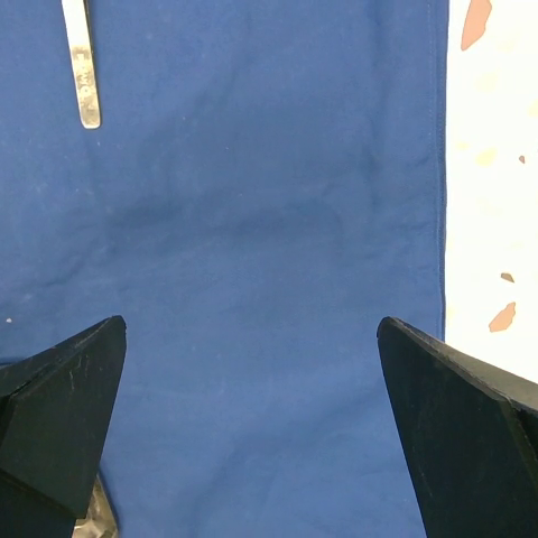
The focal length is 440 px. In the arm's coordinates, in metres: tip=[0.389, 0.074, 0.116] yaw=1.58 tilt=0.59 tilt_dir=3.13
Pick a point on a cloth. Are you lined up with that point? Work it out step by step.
Cloth: pixel (248, 210)
Where the gripper would land: (251, 258)
Gap right in the picture ≈ -0.002 m
Gap up in the picture ≈ 0.027 m
Picture right, in the arm's axes = (cos(yaw), sin(yaw)) = (cos(1.58), sin(1.58)) = (-0.009, 1.000)
Picture up, in the arm's axes = (-sin(yaw), cos(yaw)) = (-1.000, -0.009)
Move = gap right × picture right + gap up × picture up = -0.002 × (-0.009, 1.000) + 0.027 × (-1.000, -0.009) = (-0.027, -0.002) m
Target = tip + move = (0.389, 0.074) + (-0.027, -0.002) = (0.362, 0.072) m
Distance to move = √((-0.027)² + (-0.002)²) = 0.027 m
Lined up (within 0.02 m)? 0.027 ≥ 0.02, so no
